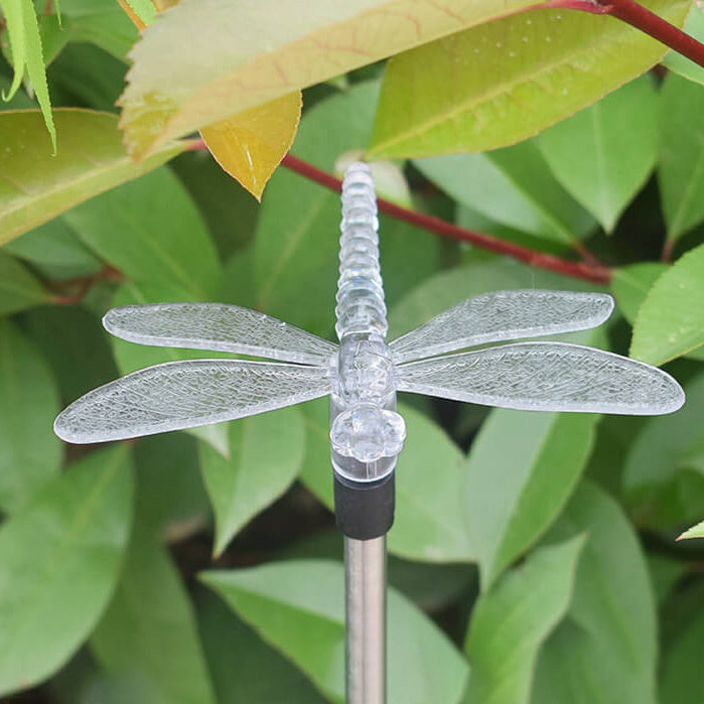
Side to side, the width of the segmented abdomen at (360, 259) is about 7 mm.
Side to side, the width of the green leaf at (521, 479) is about 25 mm.
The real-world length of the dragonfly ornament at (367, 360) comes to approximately 113 mm.
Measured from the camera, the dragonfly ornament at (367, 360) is 236 mm away.
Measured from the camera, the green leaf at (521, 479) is 321 mm away.
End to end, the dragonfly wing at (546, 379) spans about 51 mm.
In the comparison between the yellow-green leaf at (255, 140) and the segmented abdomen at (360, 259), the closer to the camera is the yellow-green leaf.
